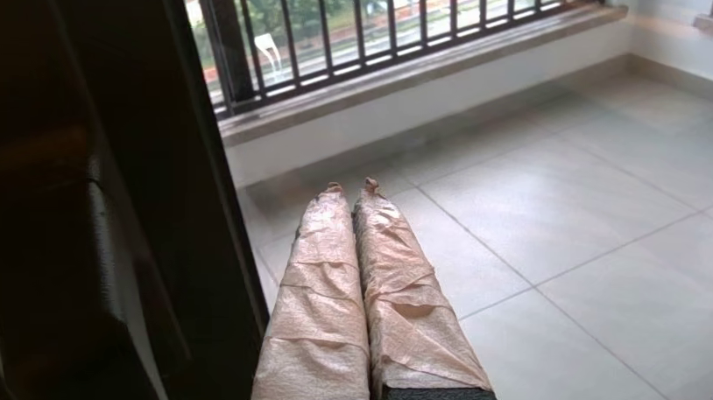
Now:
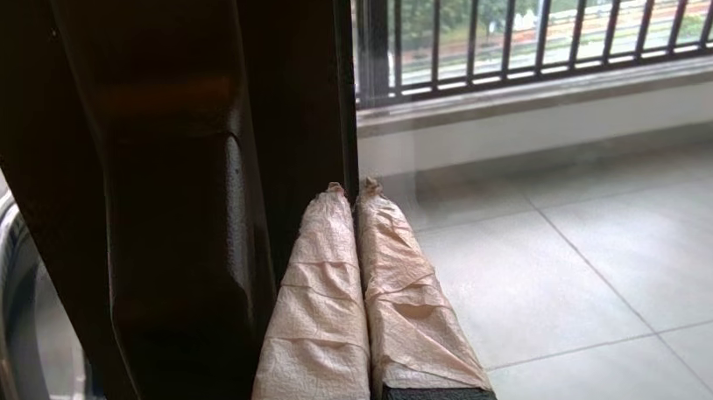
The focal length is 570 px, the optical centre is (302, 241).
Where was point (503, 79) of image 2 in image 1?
[362, 66]
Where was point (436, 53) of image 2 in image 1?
[293, 50]
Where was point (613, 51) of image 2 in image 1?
[460, 25]
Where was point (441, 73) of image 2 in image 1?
[302, 69]
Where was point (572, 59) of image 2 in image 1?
[424, 38]
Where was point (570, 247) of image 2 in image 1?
[450, 218]
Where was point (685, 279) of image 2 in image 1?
[553, 230]
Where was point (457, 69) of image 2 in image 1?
[317, 63]
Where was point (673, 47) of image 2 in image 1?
[512, 15]
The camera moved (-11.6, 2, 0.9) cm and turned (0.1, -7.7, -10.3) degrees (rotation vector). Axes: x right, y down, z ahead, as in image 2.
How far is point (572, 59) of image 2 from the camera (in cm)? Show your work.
Match in image 1: (424, 38)
Lens distortion: small
Without the rotation = (424, 38) rotated by (-0.1, 7.7, 10.3) degrees = (543, 64)
Shift in x = 543 - 572 = -29 px
Pixels from centre = 543 - 302 = 241 px
Depth = (focal length * move right - pixels from centre * move ahead) / shift = (570 * (-11.6) - 241 * 0.9) / (-29) = (-6612 - 216.9) / (-29) = -6828.9 / (-29) = 235.5 cm
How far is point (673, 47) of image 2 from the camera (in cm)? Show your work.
Match in image 1: (512, 15)
Lens distortion: small
Without the rotation = (512, 15) rotated by (-0.1, 7.7, 10.3) degrees = (644, 52)
Shift in x = 644 - 673 = -29 px
Pixels from centre = 644 - 302 = 342 px
Depth = (focal length * move right - pixels from centre * move ahead) / shift = (570 * (-11.6) - 342 * 0.9) / (-29) = (-6612 - 307.8) / (-29) = -6919.8 / (-29) = 238.6 cm
